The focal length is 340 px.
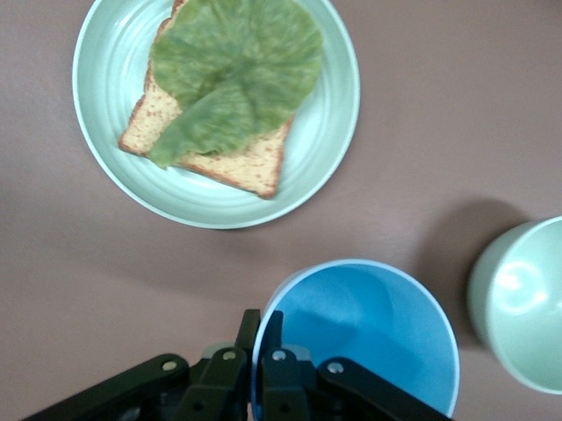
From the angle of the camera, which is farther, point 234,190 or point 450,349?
point 234,190

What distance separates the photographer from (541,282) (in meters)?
0.294

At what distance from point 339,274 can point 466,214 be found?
0.568 ft

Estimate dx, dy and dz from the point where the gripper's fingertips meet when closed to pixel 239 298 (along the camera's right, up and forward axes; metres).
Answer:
(-0.026, -0.006, 0.112)

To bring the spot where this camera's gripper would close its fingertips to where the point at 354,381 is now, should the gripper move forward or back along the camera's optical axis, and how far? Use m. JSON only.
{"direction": "back", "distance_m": 0.061}

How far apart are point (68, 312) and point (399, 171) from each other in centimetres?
28.7

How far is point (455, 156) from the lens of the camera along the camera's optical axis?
290 millimetres

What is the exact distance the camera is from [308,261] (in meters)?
0.281

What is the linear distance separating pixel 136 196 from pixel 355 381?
0.628ft

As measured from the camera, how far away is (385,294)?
0.164 metres

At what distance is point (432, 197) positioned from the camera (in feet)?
0.949

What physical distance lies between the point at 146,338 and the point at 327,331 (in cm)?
16.0

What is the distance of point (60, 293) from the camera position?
0.260 metres

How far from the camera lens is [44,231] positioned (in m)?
0.256

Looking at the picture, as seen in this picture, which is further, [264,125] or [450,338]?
[264,125]

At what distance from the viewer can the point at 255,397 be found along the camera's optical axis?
114 millimetres

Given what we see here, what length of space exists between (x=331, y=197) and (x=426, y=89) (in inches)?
4.77

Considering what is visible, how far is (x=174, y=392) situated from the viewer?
107 millimetres

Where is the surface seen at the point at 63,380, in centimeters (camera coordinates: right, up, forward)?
(-17.2, -13.0, 26.4)

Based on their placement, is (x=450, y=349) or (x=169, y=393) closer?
(x=169, y=393)

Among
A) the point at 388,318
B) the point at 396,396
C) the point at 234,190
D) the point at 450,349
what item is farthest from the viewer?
the point at 234,190

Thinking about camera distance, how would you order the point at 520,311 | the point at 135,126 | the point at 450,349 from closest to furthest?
the point at 450,349 → the point at 135,126 → the point at 520,311

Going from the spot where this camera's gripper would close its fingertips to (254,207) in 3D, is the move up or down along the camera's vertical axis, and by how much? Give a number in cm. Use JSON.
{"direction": "up", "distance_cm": 6.7}

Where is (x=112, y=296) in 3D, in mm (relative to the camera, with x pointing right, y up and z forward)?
(-134, -64, 264)

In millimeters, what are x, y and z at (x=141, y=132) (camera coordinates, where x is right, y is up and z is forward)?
(-99, 57, 236)

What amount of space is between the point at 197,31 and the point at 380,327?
0.222 m

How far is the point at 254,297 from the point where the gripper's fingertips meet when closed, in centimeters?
11.4
